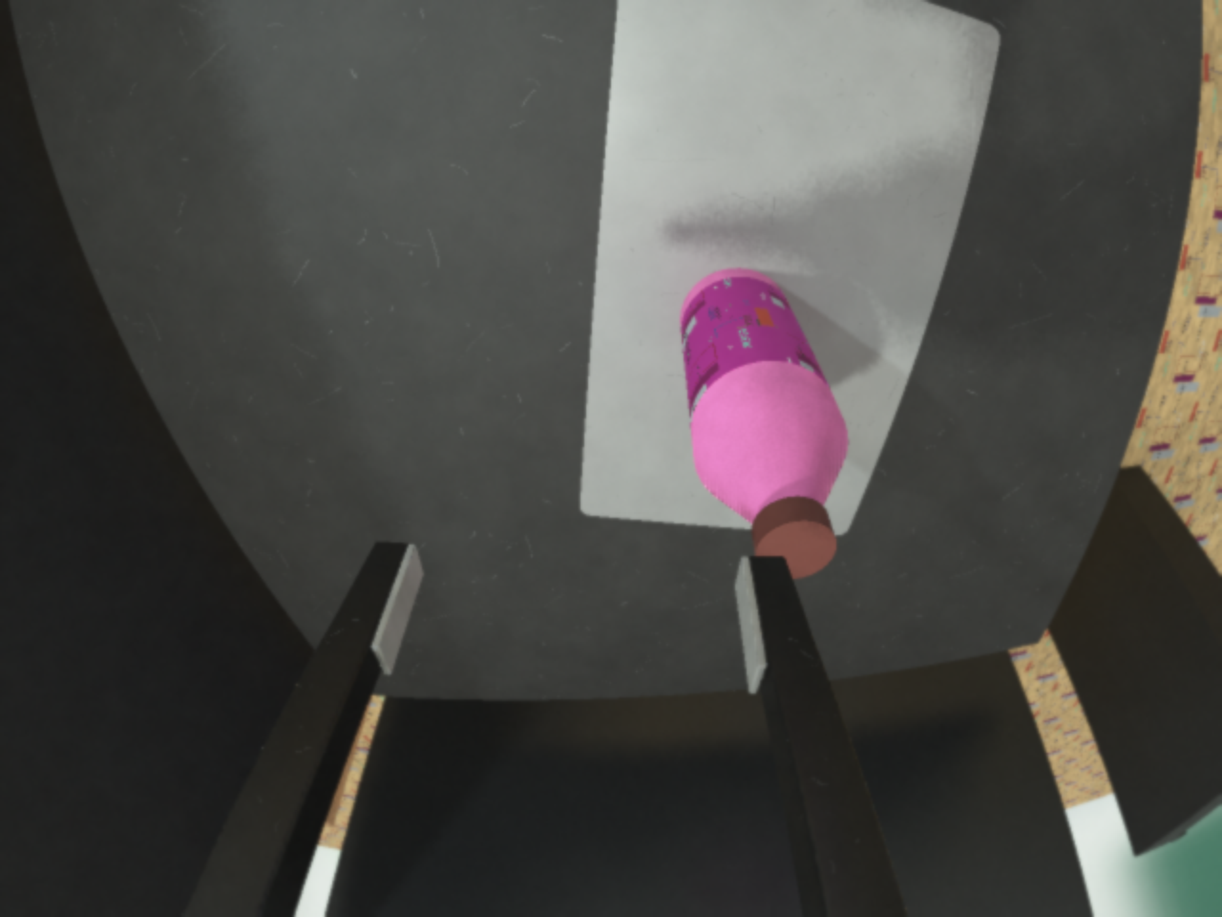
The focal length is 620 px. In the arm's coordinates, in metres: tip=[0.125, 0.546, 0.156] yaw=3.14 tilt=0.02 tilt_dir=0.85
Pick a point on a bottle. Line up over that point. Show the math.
Bottle: at (762, 415)
Where the gripper would land: (619, 231)
Error right in the image ~ 0.062 m
Error up in the image ~ -0.027 m
Image right, in the arm's axes = (cos(yaw), sin(yaw)) = (cos(3.14), sin(3.14)) = (-1.000, 0.002)
Image up, in the arm's axes = (-sin(yaw), cos(yaw)) = (-0.002, -1.000)
Move = error right * image right + error up * image up = 0.062 * (-1.000, 0.002) + (-0.027) * (-0.002, -1.000) = (-0.062, 0.027) m
New position = tip + move = (0.125, 0.546) + (-0.062, 0.027) = (0.063, 0.573) m
Distance to move = sqrt((-0.062)**2 + 0.027**2) = 0.068 m
Lined up before moving (within 0.02 m)? 0.068 >= 0.02, so no
